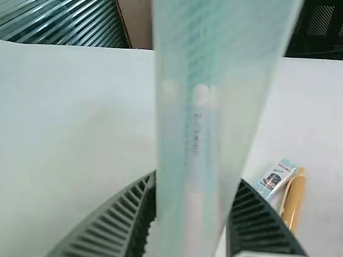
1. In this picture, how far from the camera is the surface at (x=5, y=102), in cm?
about 39.1cm
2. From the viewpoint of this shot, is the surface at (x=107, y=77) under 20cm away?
no
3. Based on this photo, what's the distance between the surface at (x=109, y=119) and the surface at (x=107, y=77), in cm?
about 9.9cm
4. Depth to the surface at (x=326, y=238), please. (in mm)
about 208mm
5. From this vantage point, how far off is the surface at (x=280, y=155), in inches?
about 10.7in
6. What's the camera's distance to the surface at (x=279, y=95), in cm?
about 33.9cm
